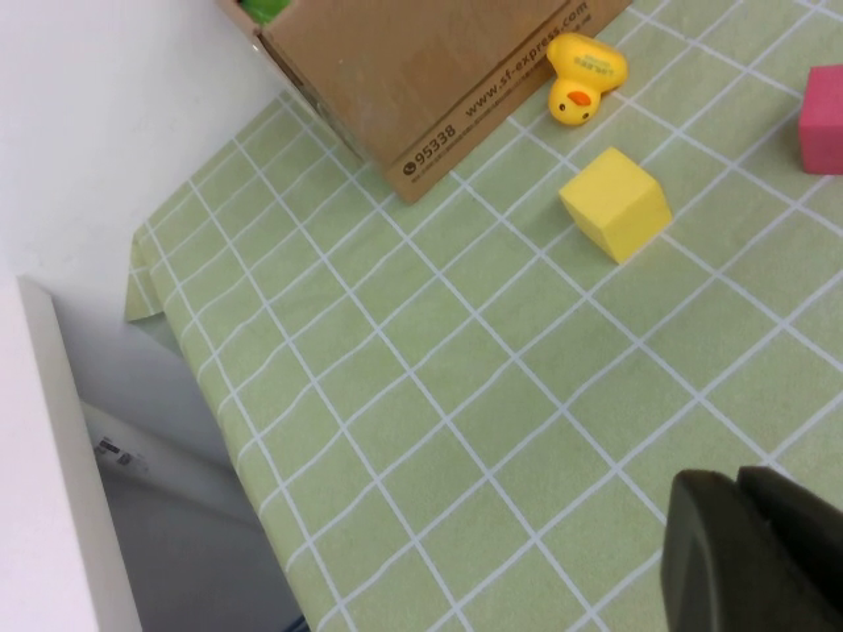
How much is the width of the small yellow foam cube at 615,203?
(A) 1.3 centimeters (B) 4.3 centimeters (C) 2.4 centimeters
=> B
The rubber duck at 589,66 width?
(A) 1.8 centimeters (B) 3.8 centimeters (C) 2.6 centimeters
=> B
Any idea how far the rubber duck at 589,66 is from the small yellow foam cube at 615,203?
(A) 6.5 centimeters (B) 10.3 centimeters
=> B
